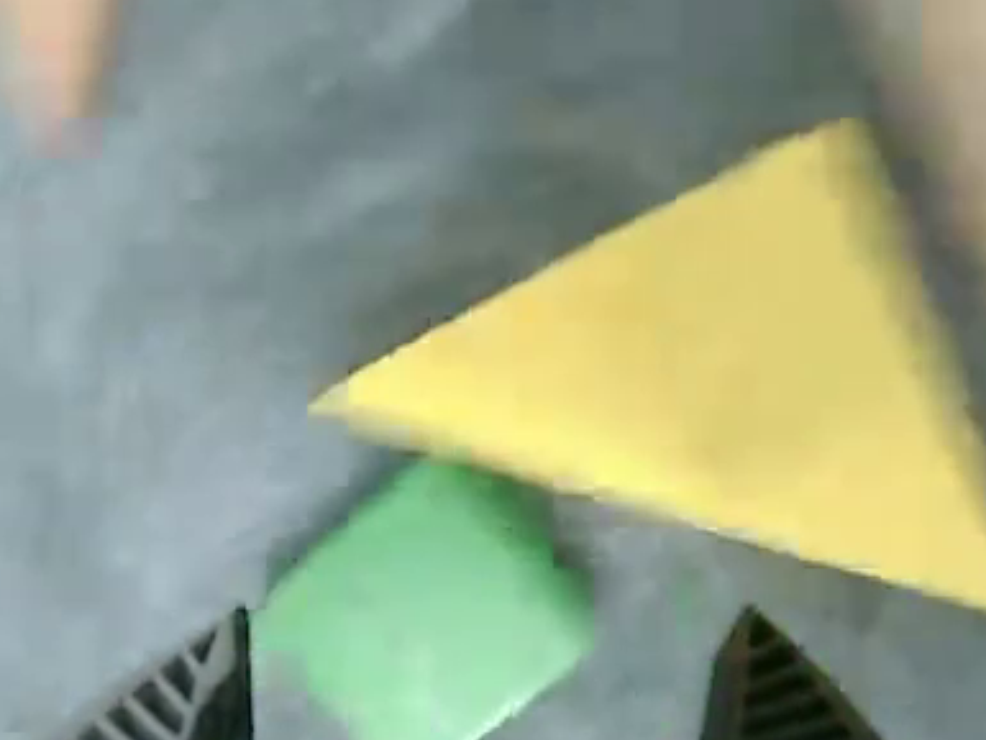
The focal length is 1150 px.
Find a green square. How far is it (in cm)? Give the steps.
Location: (431, 615)
Edge pixels: (324, 708), (550, 515)
Size in pixels = sqrt((550 - 324)**2 + (708 - 515)**2) = 297 px
Physical size ~ 4.1 cm
Depth = focal length * physical size / size in pixels = 1150 * 4.1 / 297 = 15.9 cm
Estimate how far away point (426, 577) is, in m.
0.153
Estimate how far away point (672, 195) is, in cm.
14.6
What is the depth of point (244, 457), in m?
0.162
